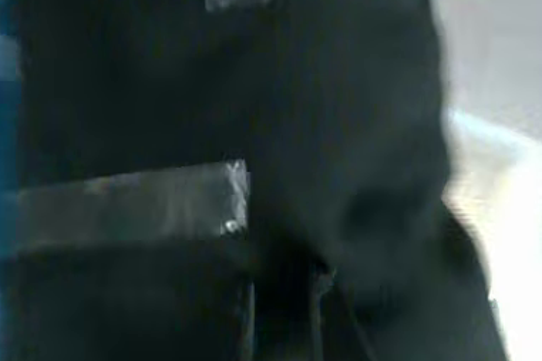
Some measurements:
(1) My fingers vs the black garment @ <289, 84>: how far apart, left to right?
Solution: right by 0.3 inches
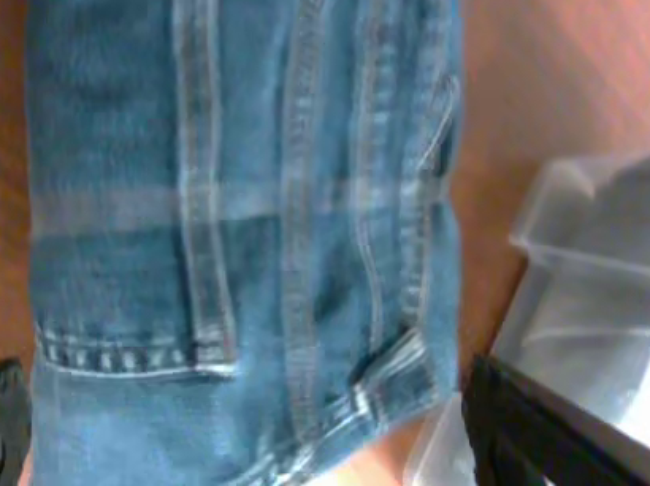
(2) My fingers vs the blue cloth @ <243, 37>: how far apart, left to right?
Solution: left by 0.1 inches
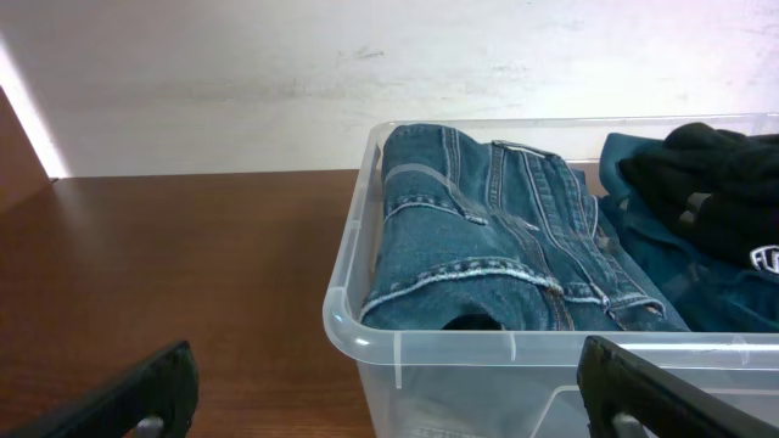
(3) My fingers vs the blue cloth @ <502, 251>: how far apart, left to right?
A. right by 2.2 inches
B. left by 2.2 inches
Solution: A.
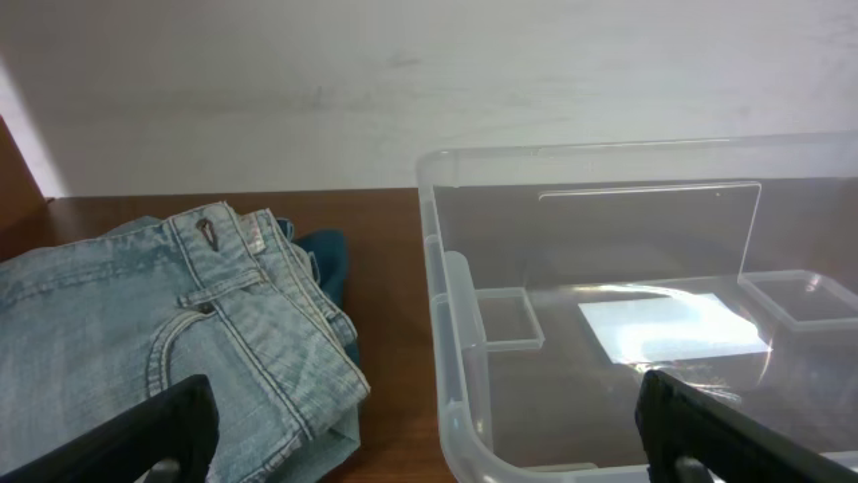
(4) My fingers vs the container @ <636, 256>: how far apart, left to right?
A. left by 7.7 inches
B. right by 7.7 inches
Solution: B.
